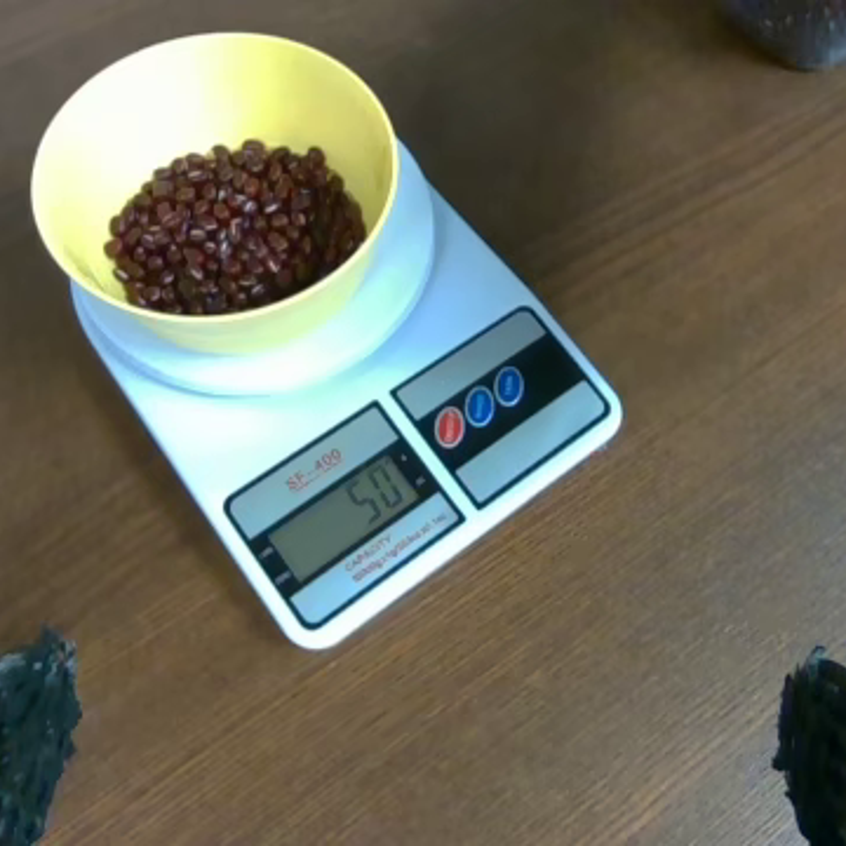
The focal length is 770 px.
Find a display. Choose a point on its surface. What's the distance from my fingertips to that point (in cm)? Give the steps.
Where the fingertips would meet: pixel (432, 694), depth ≈ 9.5 cm
Display: pixel (358, 506), depth ≈ 27.6 cm
Forward = object depth - fingertip depth = 27.6 - 9.5 = 18.1 cm
Right of the fingertips ≈ -2.9 cm
Down from the fingertips ≈ -0.4 cm
Total distance = sqrt(forward^2 + right^2 + down^2) = sqrt(18.1^2 + (-2.9)^2 + (-0.4)^2) = 18.3 cm
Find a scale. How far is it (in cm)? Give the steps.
Pixel: (363, 442)
Opposite edges: (184, 478), (502, 261)
Apparent span = sqrt((502 - 184)^2 + (478 - 261)^2) = 385 px
Actual span ≈ 15.1 cm
Depth = focal length * actual span / apparent span = 770 * 15.1 / 385 = 30.2 cm
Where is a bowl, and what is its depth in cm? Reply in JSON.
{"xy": [200, 92], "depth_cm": 28.5}
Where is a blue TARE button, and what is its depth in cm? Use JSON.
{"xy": [511, 379], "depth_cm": 29.8}
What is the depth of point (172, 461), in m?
0.28
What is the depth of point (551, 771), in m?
0.26
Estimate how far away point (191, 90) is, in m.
0.28
